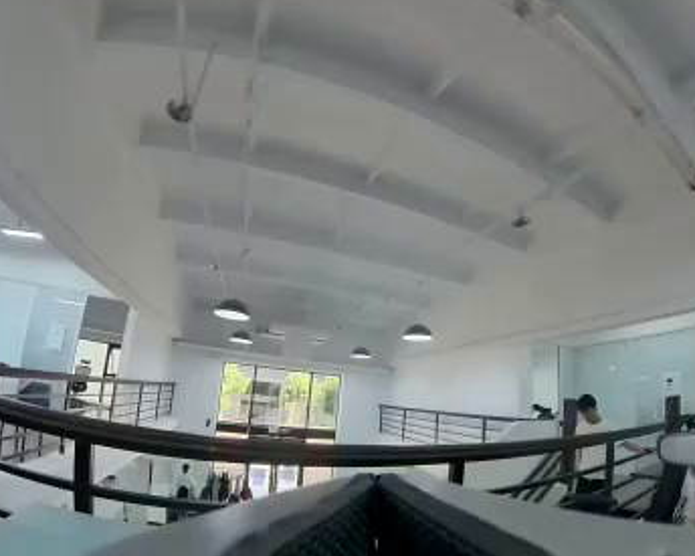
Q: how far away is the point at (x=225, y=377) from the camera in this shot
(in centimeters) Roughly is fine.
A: Approx. 653 centimeters
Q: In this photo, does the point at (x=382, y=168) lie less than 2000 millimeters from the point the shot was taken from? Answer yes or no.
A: No
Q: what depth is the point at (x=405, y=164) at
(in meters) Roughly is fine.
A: Approx. 3.57 meters
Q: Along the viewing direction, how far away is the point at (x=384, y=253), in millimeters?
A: Approx. 5327 millimeters
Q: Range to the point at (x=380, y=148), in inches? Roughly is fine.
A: Approx. 133 inches
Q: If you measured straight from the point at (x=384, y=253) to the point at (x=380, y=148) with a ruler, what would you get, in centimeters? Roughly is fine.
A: Approx. 222 centimeters
